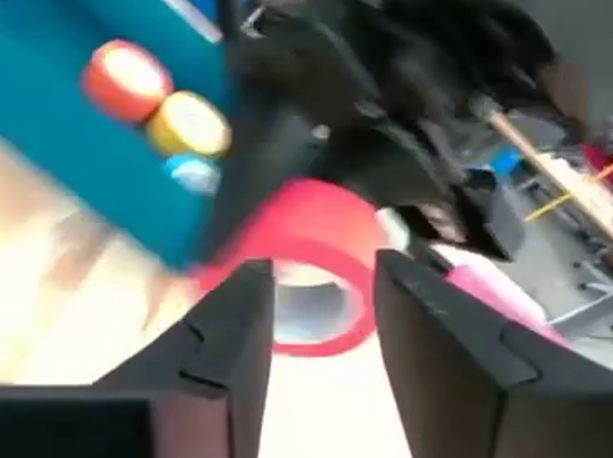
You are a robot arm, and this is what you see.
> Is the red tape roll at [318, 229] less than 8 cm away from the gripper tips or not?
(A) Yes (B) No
A
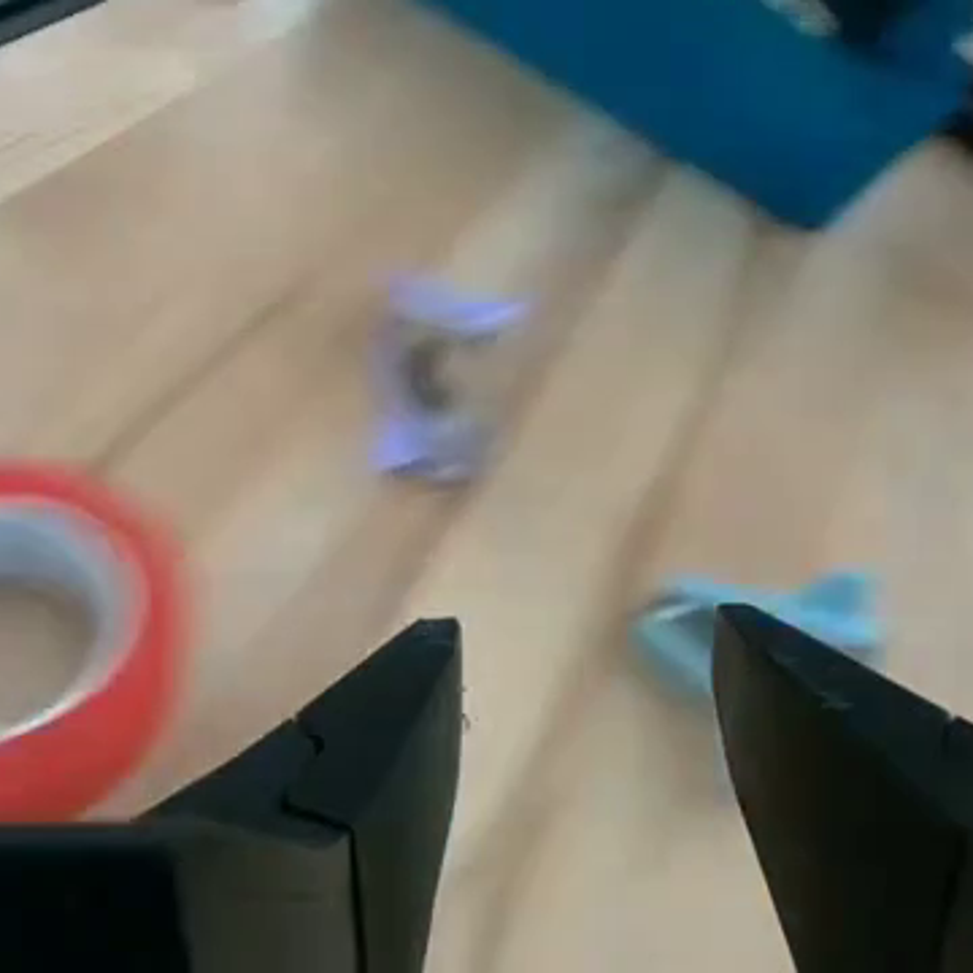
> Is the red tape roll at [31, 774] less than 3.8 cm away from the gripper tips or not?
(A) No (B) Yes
A
